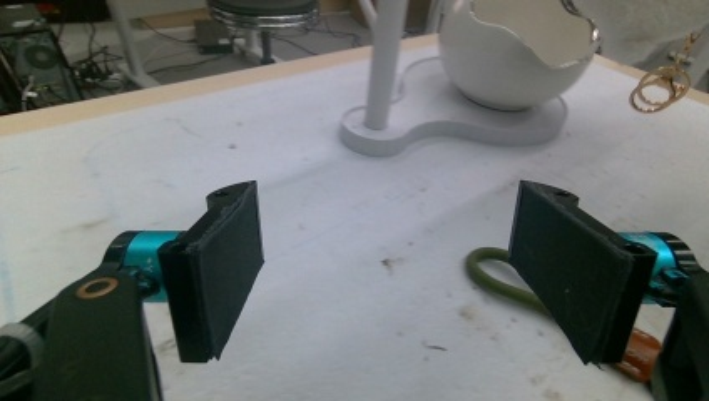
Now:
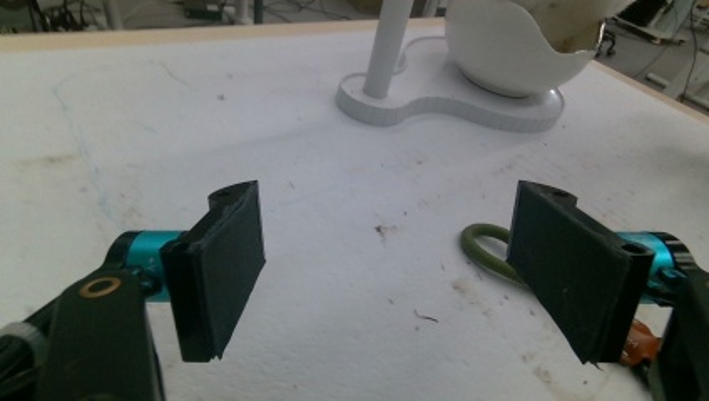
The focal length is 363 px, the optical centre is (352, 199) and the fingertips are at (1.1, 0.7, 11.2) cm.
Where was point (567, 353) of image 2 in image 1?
[577, 372]
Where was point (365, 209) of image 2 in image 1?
[371, 243]
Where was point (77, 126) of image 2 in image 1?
[108, 190]
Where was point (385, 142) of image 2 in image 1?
[388, 173]
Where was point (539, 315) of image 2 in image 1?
[548, 335]
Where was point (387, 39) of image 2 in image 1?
[381, 67]
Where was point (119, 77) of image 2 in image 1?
[139, 138]
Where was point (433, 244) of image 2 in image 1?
[439, 272]
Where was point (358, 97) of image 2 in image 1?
[359, 132]
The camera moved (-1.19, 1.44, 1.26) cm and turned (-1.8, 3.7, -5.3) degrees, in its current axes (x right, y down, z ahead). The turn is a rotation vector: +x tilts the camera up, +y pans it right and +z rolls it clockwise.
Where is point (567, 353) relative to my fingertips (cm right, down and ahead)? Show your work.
Match in image 1: (577, 372)
Lens distortion: small
With the camera's turn undone = (577, 372) rotated by (1.8, -3.7, 5.3) degrees = (527, 370)
Shift in x = 527 - 567 = -40 px
Pixels from centre = 527 - 352 = 175 px
Depth = (focal length * move right - pixels from centre * move ahead) / shift = (363 * (-1.19) - 175 * 1.26) / (-40) = (-431.97 - 220.5) / (-40) = -652.47 / (-40) = 16.3 cm
Right of the camera ≈ 9.8 cm
Down from the camera ≈ 7.0 cm
Offset = (right, down, depth) - fingertips = (9.8, 7.0, 16.3) - (1.1, 0.7, 11.2) = (8.7, 6.3, 5.1) cm
Would the fingertips close on that exact spot? no
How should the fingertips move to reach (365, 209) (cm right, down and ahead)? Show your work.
Match in image 1: (371, 243)
Lens distortion: small
With the camera's turn undone = (371, 243) rotated by (1.8, -3.7, 5.3) degrees = (344, 232)
Shift in y = 232 - 209 = 23 px
Pixels from centre = 232 - 199 = 33 px
Depth = (focal length * move down - pixels from centre * move ahead) / shift = (363 * 1.44 - 33 * 1.26) / 23 = (522.72 - 41.58) / 23 = 481.14 / 23 = 20.9 cm
Right of the camera = (x - centre x) * depth / focal length = (365 - 352) * 20.9 / 363 = 0.7 cm
Down from the camera = (y - centre y) * depth / focal length = (209 - 199) * 20.9 / 363 = 0.6 cm
Offset = (right, down, depth) - fingertips = (0.7, 0.6, 20.9) - (1.1, 0.7, 11.2) = (-0.4, -0.1, 9.7) cm
Would the fingertips close on that exact spot? no
